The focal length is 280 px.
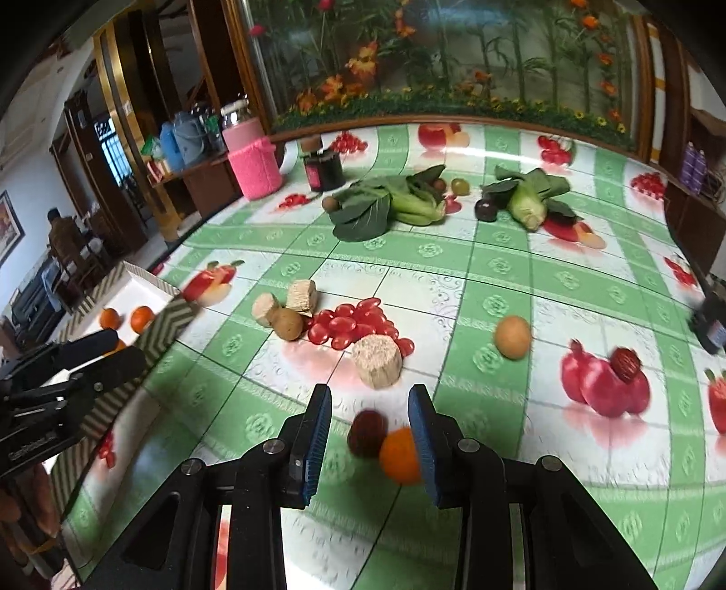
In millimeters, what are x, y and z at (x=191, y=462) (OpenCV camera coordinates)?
(-52, 42, 65)

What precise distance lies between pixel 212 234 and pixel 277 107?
1.19 metres

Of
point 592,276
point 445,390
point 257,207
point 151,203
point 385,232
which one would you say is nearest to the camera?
point 445,390

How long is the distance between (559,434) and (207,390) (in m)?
0.25

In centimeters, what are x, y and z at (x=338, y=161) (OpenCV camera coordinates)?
(-4.1, -24.7, 37.7)

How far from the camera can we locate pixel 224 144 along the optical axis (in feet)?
3.95

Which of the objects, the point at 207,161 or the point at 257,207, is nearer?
the point at 257,207

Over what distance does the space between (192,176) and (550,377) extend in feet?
5.85

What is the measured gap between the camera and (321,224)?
324 mm

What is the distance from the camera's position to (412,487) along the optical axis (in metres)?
0.13

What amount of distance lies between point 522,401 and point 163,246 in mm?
3315

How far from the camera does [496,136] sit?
0.34m

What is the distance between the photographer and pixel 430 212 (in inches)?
10.67

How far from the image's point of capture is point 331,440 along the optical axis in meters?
0.15

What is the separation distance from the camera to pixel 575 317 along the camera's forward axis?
178 millimetres

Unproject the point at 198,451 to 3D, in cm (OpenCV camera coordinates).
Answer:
(-11.6, 9.0, 15.6)

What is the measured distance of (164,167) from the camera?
128.0cm

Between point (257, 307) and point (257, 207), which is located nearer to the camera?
point (257, 307)

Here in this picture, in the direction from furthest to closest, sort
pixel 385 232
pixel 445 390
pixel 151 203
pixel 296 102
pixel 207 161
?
1. pixel 151 203
2. pixel 207 161
3. pixel 296 102
4. pixel 385 232
5. pixel 445 390

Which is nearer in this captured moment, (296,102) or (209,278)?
(209,278)

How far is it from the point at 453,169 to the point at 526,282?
277 mm

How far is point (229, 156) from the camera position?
1.250 feet

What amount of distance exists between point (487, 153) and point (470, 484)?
477 millimetres
